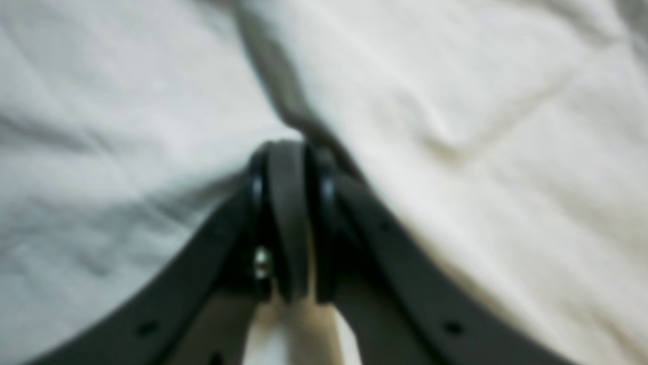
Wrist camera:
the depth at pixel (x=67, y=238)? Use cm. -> Approximately 12.0 centimetres.
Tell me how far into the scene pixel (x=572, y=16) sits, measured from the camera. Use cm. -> 12.1 centimetres from the camera.
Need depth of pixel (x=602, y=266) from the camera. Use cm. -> 12.6 centimetres from the camera.
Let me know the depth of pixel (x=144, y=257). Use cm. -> Somewhere near 12.3 centimetres.
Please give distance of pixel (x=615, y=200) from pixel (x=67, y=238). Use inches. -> Looks like 7.0 inches.
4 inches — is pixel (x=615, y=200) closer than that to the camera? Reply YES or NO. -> NO
